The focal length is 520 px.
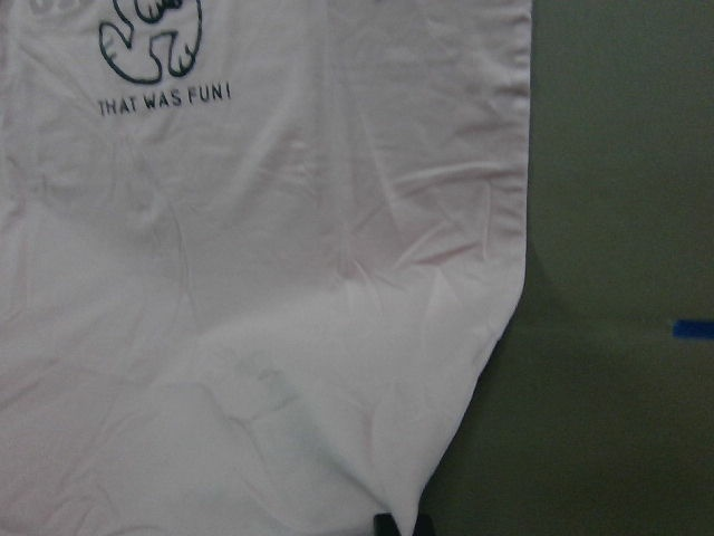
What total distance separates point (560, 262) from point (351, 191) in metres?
0.13

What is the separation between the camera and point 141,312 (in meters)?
0.39

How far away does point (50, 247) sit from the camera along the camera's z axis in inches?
15.94

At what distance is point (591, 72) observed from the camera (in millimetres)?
269

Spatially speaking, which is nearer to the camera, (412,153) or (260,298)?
(412,153)

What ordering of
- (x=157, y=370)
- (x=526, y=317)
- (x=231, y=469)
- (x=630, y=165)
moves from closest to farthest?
(x=630, y=165) → (x=526, y=317) → (x=231, y=469) → (x=157, y=370)

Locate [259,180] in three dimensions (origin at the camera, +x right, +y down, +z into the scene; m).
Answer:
(-0.066, -0.057, 0.342)

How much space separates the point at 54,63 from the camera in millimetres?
376

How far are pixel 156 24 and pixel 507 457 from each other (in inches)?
14.25

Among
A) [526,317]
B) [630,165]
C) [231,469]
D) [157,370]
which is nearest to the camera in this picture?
[630,165]

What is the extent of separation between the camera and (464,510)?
334 mm

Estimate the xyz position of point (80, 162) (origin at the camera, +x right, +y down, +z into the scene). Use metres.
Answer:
(-0.207, -0.077, 0.384)

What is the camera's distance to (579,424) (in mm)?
301

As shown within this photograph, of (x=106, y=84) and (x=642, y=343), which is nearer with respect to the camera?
(x=642, y=343)

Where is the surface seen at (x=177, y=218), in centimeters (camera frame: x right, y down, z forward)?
(-12.8, -3.4, 36.7)

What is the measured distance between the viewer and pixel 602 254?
0.927 feet

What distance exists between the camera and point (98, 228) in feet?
1.28

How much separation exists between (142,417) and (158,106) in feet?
0.73

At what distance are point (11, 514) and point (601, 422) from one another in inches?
16.76

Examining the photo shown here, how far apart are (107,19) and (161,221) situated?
0.470 ft

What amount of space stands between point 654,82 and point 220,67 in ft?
0.83

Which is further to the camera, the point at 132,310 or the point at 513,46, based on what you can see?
the point at 132,310

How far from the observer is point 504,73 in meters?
0.28
